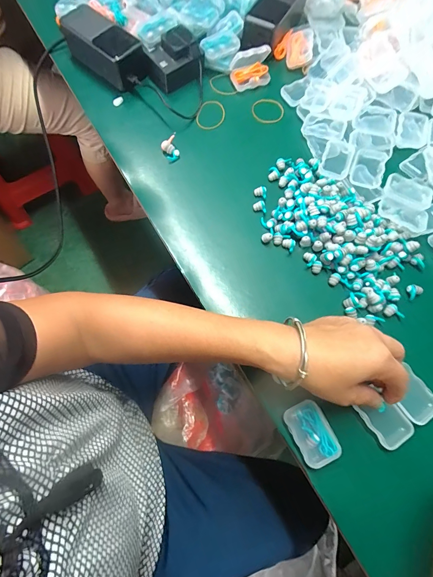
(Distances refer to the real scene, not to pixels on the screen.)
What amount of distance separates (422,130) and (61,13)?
551 mm

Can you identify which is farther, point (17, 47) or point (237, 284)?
point (17, 47)

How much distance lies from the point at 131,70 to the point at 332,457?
526mm

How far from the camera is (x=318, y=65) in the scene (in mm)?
454

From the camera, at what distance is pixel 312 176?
0.389 metres

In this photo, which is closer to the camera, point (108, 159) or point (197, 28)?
point (197, 28)

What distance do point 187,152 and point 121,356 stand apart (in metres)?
0.288

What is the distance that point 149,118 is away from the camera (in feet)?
1.344

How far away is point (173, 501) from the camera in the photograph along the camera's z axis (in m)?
0.401

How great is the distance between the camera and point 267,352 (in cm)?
25.2

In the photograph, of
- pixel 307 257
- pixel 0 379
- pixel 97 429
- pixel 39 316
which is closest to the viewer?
pixel 0 379

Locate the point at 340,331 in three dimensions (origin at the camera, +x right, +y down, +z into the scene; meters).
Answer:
(0.106, 0.037, 0.271)

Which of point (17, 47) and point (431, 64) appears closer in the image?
point (431, 64)

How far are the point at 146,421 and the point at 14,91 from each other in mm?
745

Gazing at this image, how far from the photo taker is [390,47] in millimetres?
420

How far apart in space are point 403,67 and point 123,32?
39.6 cm

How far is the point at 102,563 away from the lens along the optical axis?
9.51 inches

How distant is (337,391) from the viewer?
25.7cm

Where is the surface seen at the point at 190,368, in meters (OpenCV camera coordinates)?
(-0.054, 0.154, 0.575)

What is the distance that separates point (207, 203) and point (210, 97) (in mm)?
178

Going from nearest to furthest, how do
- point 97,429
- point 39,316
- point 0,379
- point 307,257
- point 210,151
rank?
1. point 0,379
2. point 39,316
3. point 97,429
4. point 307,257
5. point 210,151

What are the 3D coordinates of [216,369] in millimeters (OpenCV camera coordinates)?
(-6, 266, 980)

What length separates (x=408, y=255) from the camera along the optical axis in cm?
37.0
